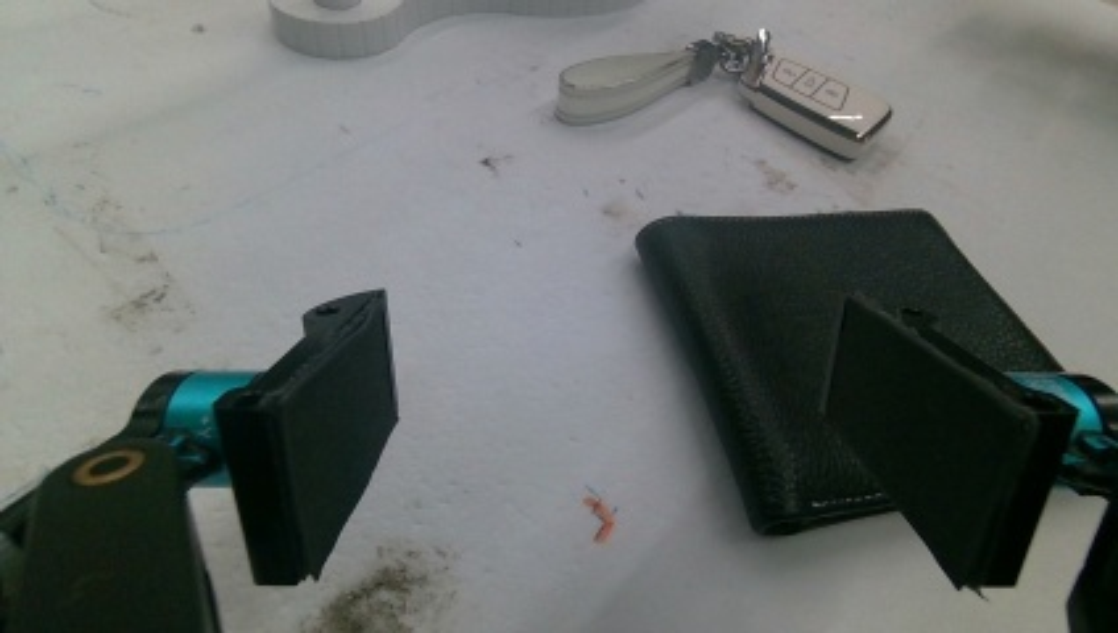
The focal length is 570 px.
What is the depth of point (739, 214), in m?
0.219
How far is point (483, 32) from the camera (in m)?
0.284
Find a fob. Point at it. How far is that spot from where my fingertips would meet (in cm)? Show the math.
Where the fingertips would meet: at (608, 354), depth ≈ 11.4 cm
Fob: at (813, 101), depth ≈ 24.9 cm
Ahead = object depth - fingertip depth = 24.9 - 11.4 = 13.5 cm
Right of the fingertips ≈ 10.2 cm
Down from the fingertips ≈ -10.2 cm
Total distance = √(ahead² + right² + down²) = √(13.5² + 10.2² + (-10.2)²) = 19.8 cm
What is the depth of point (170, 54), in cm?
24.1
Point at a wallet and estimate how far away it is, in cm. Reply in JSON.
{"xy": [755, 278], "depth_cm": 17.9}
